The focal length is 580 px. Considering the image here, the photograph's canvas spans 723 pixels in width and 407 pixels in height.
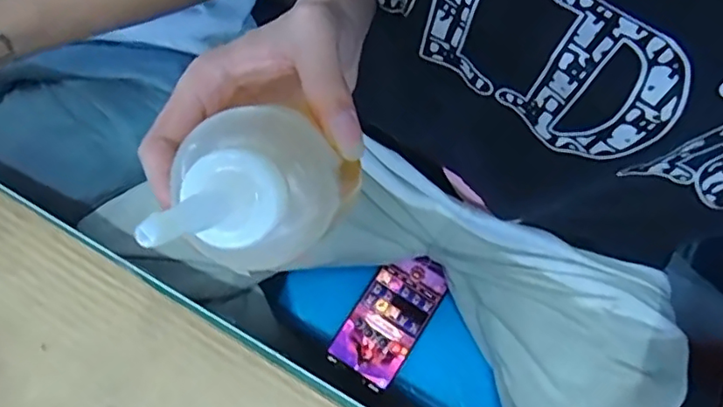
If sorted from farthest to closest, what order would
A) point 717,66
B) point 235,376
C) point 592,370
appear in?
point 592,370
point 235,376
point 717,66

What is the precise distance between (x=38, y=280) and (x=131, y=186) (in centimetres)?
22.4

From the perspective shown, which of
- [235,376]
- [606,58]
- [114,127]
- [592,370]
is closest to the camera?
[606,58]

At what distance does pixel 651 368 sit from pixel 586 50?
32.8 cm

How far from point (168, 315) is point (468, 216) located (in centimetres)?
27.2

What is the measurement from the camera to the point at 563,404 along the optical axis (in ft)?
1.549

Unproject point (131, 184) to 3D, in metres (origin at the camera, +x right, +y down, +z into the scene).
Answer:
(-0.227, -0.019, 0.574)

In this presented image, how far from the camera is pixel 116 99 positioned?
531mm

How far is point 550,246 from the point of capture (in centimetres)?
51.0

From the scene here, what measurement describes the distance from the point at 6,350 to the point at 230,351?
0.439 ft

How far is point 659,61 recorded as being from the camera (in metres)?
0.242

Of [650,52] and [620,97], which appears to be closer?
[650,52]

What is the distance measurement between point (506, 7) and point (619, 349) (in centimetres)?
32.8

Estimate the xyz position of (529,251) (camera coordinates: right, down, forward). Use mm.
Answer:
(148, 43, 518)

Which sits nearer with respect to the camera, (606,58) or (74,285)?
(606,58)

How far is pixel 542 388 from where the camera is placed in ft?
1.595

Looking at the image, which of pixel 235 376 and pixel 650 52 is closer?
pixel 650 52

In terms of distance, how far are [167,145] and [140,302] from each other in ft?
0.503

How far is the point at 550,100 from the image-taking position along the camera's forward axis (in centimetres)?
30.0

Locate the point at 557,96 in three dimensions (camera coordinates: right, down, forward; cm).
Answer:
(9.7, -5.3, 29.2)

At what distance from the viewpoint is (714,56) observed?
0.225 m

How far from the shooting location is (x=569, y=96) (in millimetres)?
284

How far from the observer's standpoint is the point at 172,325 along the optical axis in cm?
35.0
